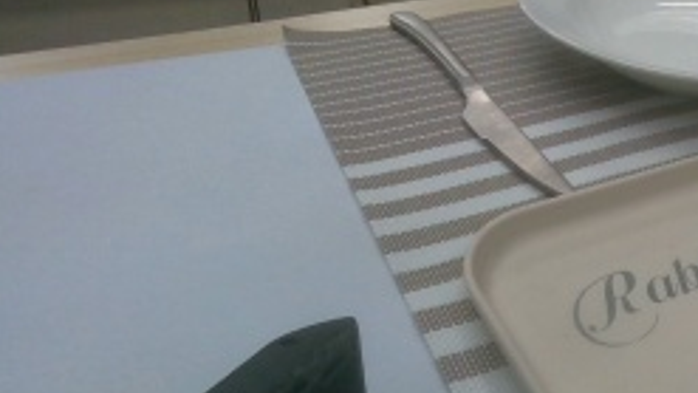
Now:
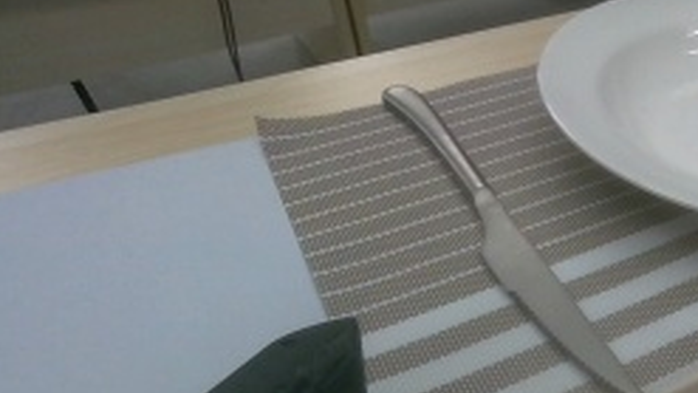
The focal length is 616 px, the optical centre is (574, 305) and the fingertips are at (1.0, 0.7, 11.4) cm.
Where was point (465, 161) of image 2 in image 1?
[455, 62]
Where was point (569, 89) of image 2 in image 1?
[545, 1]
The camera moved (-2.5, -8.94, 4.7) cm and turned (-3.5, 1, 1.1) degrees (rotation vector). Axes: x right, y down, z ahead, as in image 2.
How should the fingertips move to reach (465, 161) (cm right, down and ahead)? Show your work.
In image 1: (455, 62)
Lens distortion: small
Without the rotation = (455, 62) rotated by (3.5, -1, -1.1) degrees = (435, 19)
Disparity in y = 19 − 161 = -142 px
Pixels from centre = 19 − 305 = -286 px
Depth = (focal length × move down − pixels from centre × move ahead) / disparity = (616 × (-8.94) − (-286) × 4.7) / (-142) = (-5507.04 − (-1344.2)) / (-142) = -4162.84 / (-142) = 29.3 cm
Right of the camera = (x − centre x) × depth / focal length = (465 − 574) × 29.3 / 616 = -5.2 cm
Down from the camera = (y − centre y) × depth / focal length = (161 − 305) × 29.3 / 616 = -6.8 cm
From the fingertips = (right, down, depth) − fingertips = (-5.2, -6.8, 29.3) − (1.0, 0.7, 11.4) = (-6.2, -7.5, 17.9) cm
Would the fingertips close on that exact spot? no
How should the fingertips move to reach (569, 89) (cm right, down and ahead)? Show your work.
In image 1: (545, 1)
Lens distortion: small
Without the rotation = (545, 1) rotated by (3.5, -1, -1.1) degrees = (527, -47)
Disparity in y = -47 − 89 = -136 px
Pixels from centre = -47 − 305 = -352 px
Depth = (focal length × move down − pixels from centre × move ahead) / disparity = (616 × (-8.94) − (-352) × 4.7) / (-136) = (-5507.04 − (-1654.4)) / (-136) = -3852.64 / (-136) = 28.3 cm
Right of the camera = (x − centre x) × depth / focal length = (569 − 574) × 28.3 / 616 = -0.2 cm
Down from the camera = (y − centre y) × depth / focal length = (89 − 305) × 28.3 / 616 = -9.9 cm
From the fingertips = (right, down, depth) − fingertips = (-0.2, -9.9, 28.3) − (1.0, 0.7, 11.4) = (-1.2, -10.6, 16.9) cm
Would the fingertips close on that exact spot? no
